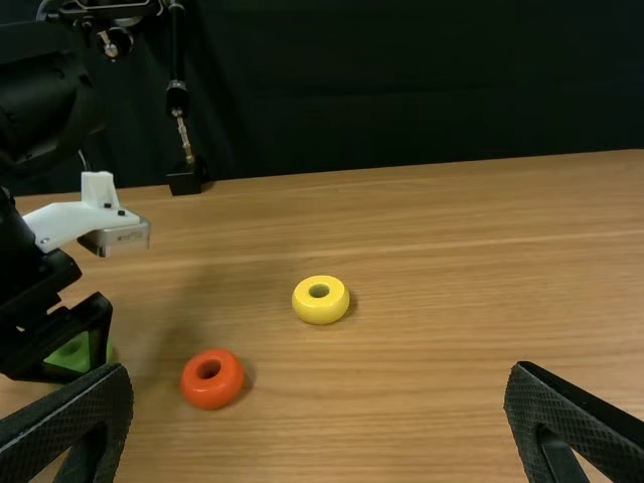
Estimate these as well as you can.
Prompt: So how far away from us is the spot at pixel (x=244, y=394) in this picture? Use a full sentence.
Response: The camera sees the spot at pixel (x=244, y=394) at a depth of 27.6 cm.

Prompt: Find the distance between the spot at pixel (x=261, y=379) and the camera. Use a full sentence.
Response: From where the picture was taken, the spot at pixel (x=261, y=379) is about 28.6 cm away.

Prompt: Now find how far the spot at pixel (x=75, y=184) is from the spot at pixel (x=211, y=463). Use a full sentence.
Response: The 3D distance between the spot at pixel (x=211, y=463) and the spot at pixel (x=75, y=184) comes to 69.6 cm.

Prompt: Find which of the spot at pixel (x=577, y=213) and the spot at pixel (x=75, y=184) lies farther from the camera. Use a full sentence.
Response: From the camera's viewpoint, the farther of the spot at pixel (x=577, y=213) and the spot at pixel (x=75, y=184) is the spot at pixel (x=75, y=184).

